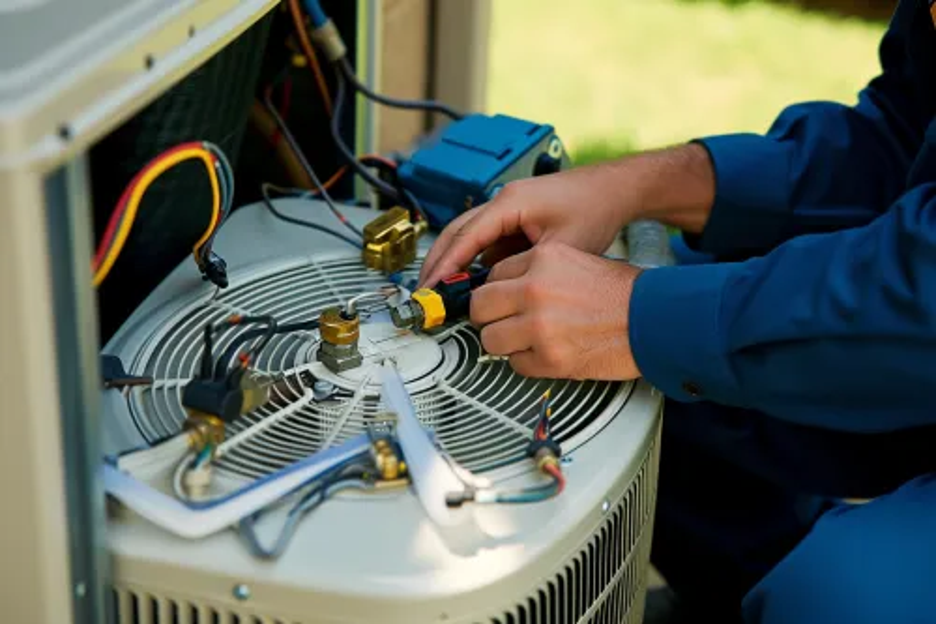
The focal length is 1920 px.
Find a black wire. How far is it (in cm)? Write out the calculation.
Pixel: (306, 162)
Endpoints: (264, 90), (358, 237)
Apparent size = √((358 - 264)² + (237 - 90)²) = 174 px
True size ≈ 17.4 cm
Distance = focal length · true size / apparent size = 1920 · 17.4 / 174 = 192.0 cm
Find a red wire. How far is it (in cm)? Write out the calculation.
Pixel: (126, 197)
Endpoints: (94, 265), (190, 141)
Apparent size = √((190 - 94)² + (265 - 141)²) = 157 px
True size ≈ 11.1 cm
Distance = focal length · true size / apparent size = 1920 · 11.1 / 157 = 135.7 cm
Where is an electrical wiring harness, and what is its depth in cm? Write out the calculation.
Pixel: (143, 186)
Endpoints: (92, 267), (231, 167)
Apparent size = √((231 - 92)² + (267 - 167)²) = 171 px
True size ≈ 12.4 cm
Distance = focal length · true size / apparent size = 1920 · 12.4 / 171 = 139.2 cm
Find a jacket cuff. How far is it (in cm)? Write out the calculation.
Pixel: (682, 332)
Endpoints: (667, 267), (697, 400)
Apparent size = √((697 - 667)² + (400 - 267)²) = 136 px
True size ≈ 11.0 cm
Distance = focal length · true size / apparent size = 1920 · 11.0 / 136 = 155.3 cm
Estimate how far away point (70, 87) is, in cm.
118.5
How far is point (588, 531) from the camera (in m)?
1.417
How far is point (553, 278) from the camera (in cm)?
156.1
